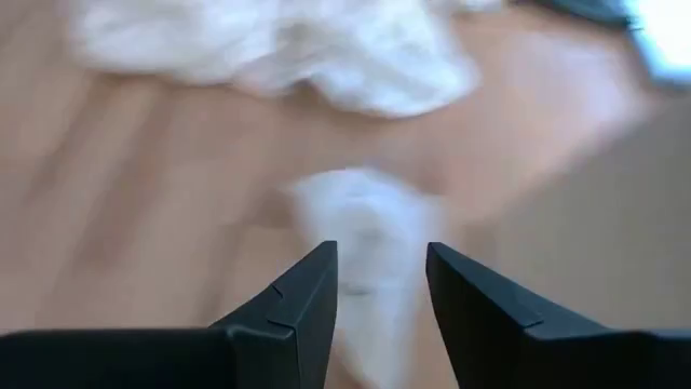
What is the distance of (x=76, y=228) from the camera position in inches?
8.60

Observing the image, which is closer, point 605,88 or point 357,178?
point 357,178

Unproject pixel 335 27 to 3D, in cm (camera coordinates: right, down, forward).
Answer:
(-1.3, -15.1, 31.2)

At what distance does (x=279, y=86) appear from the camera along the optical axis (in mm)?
308

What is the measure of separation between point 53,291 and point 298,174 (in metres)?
0.168

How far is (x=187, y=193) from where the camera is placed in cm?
24.6

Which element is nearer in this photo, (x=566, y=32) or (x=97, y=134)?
(x=97, y=134)

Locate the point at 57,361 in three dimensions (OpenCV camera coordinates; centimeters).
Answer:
(-3.0, 1.7, 3.6)

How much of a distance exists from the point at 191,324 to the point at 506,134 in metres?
0.324

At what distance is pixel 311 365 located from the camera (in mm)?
70

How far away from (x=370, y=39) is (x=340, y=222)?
6.77 inches

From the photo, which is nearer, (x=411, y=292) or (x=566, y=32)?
(x=411, y=292)

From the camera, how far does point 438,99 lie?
1.117 ft

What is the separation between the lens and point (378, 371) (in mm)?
227

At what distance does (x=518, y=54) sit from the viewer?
419mm

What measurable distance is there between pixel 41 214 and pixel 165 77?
0.441ft

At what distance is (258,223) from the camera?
25.0 centimetres

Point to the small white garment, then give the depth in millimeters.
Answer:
[367, 220], 269 millimeters
